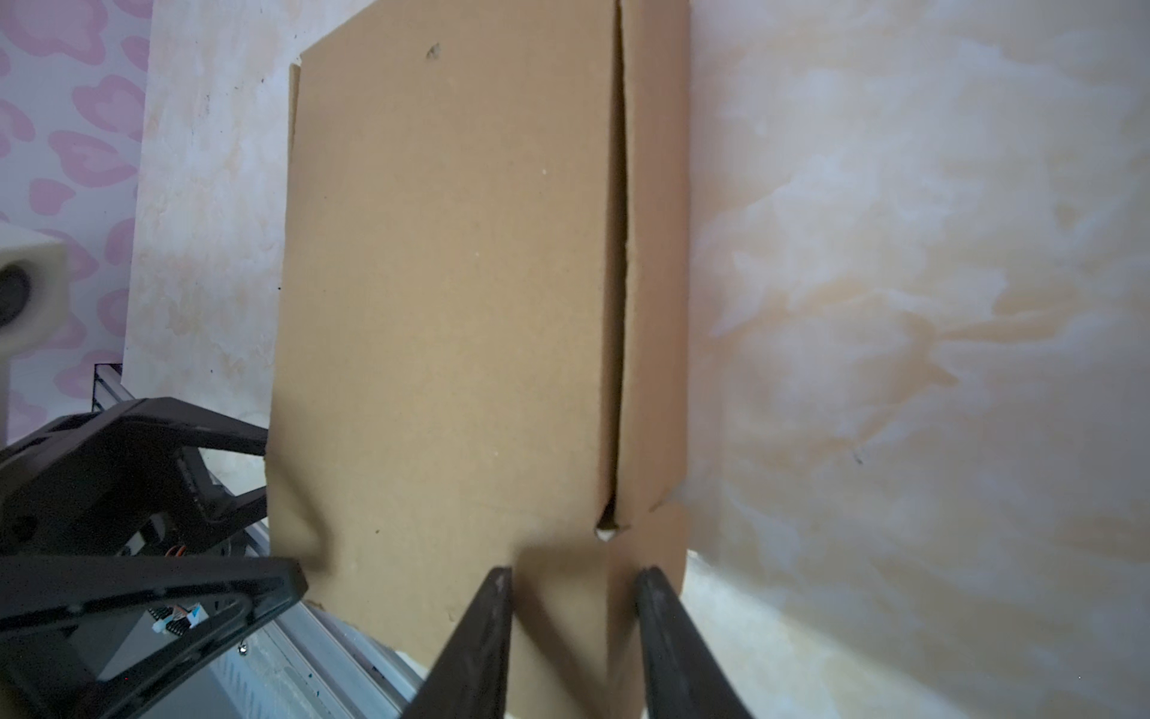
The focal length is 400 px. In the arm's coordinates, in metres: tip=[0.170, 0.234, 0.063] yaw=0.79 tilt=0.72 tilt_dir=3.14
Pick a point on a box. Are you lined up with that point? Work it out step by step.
Box: pixel (477, 438)
Where the gripper would land, going straight down: (567, 591)
Offset right in the picture ≈ -0.026 m
Offset up in the picture ≈ 0.032 m
Picture right, in the arm's axes = (cos(yaw), sin(yaw)) = (cos(0.79), sin(0.79)) = (0.704, 0.710)
Picture up, in the arm's axes = (-sin(yaw), cos(yaw)) = (-0.710, 0.704)
Move = offset right · picture right + offset up · picture up = -0.026 · (0.704, 0.710) + 0.032 · (-0.710, 0.704) = (-0.041, 0.004) m
New position = tip + move = (0.170, 0.234) + (-0.041, 0.004) = (0.129, 0.238) m
Distance to move = √((-0.041)² + 0.004²) = 0.041 m
Lined up (within 0.02 m)? 0.041 ≥ 0.02, so no
